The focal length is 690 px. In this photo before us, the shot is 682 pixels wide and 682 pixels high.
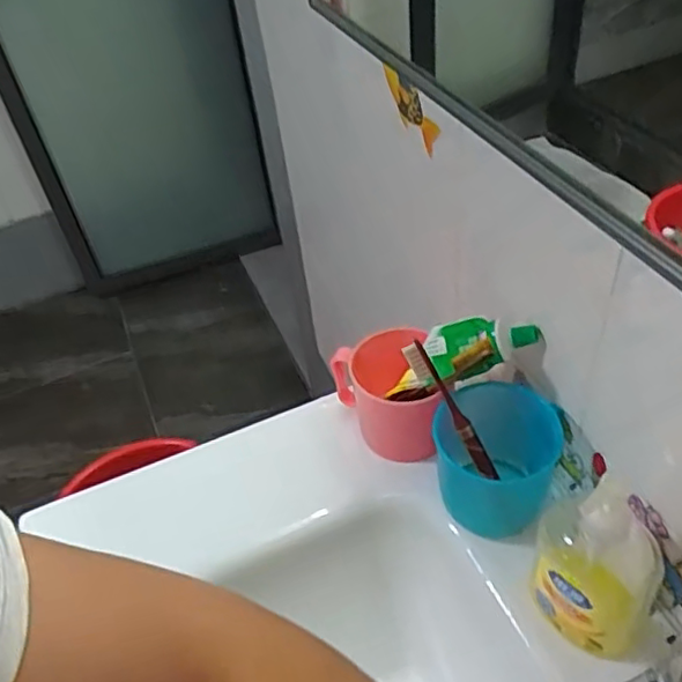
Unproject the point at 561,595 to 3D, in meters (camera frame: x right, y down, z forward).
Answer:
(0.160, 0.186, 0.505)

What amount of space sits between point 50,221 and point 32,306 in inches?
14.04

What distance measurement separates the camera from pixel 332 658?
0.34 meters

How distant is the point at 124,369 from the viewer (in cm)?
195.1

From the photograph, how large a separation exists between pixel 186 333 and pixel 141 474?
131.8 centimetres

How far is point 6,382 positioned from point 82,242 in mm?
471

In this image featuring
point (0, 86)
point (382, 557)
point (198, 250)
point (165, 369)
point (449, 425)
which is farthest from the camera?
point (198, 250)

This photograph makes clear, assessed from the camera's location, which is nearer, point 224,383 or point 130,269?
point 224,383

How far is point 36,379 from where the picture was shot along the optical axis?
201.5cm

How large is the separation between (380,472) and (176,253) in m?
1.69

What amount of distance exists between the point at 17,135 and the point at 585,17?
1996 mm

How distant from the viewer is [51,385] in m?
1.98

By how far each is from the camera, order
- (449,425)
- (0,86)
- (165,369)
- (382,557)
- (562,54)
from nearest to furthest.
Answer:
(449,425), (382,557), (0,86), (165,369), (562,54)

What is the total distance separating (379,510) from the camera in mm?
633

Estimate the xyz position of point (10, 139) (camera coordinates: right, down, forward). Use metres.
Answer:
(-0.848, -0.518, 1.780)

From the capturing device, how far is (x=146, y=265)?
2.20 meters

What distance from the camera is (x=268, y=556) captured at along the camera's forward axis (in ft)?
2.12

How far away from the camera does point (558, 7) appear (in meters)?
2.35

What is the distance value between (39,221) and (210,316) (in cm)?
56.8

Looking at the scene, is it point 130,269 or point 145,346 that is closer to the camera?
point 145,346

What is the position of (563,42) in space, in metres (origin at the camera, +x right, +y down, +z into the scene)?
(0.777, -1.043, 2.418)

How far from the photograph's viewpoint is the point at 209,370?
1.94 metres

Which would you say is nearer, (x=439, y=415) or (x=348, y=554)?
(x=439, y=415)
